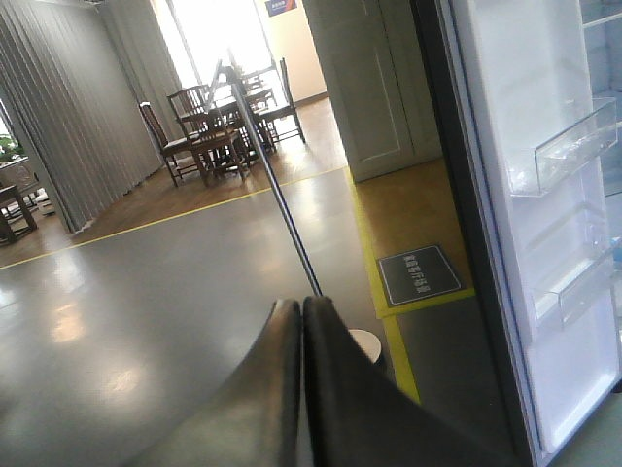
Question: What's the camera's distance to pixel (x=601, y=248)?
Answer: Approximately 1.0 meters

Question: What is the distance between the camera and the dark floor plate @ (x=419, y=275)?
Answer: Approximately 2.1 meters

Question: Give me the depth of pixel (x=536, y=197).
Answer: Approximately 0.8 meters

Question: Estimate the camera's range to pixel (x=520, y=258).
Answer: Approximately 0.9 meters

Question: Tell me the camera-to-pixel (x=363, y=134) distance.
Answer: Approximately 3.6 meters

